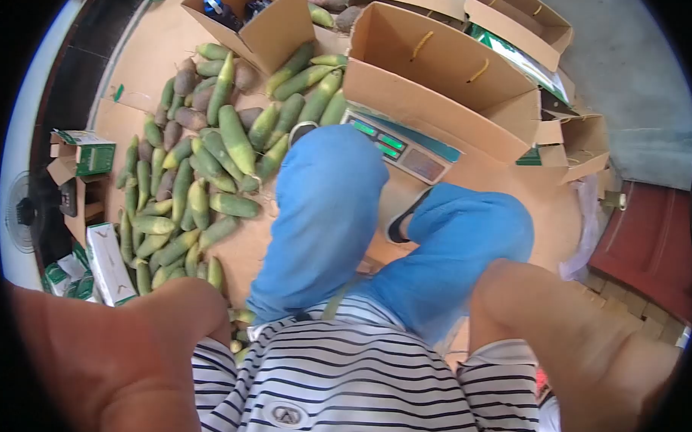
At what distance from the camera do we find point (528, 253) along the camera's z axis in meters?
0.243

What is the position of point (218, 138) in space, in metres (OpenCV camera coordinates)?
(-0.358, -0.213, 0.555)

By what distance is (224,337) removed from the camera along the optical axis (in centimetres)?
22.1

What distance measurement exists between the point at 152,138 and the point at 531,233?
1.087 m

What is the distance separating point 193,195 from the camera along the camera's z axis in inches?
24.47

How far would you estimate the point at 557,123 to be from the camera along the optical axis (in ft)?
1.281

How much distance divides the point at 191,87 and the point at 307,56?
421 millimetres

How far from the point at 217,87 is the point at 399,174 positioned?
2.080 feet

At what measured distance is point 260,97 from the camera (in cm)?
65.5

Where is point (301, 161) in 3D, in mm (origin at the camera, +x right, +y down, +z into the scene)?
(-45, -55, 228)

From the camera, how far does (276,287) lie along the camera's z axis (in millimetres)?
324

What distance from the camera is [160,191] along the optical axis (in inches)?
24.82

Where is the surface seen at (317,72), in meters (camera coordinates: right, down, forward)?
(-0.088, -0.429, 0.598)

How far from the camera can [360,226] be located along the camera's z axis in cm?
25.6

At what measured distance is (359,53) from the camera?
45.7 cm
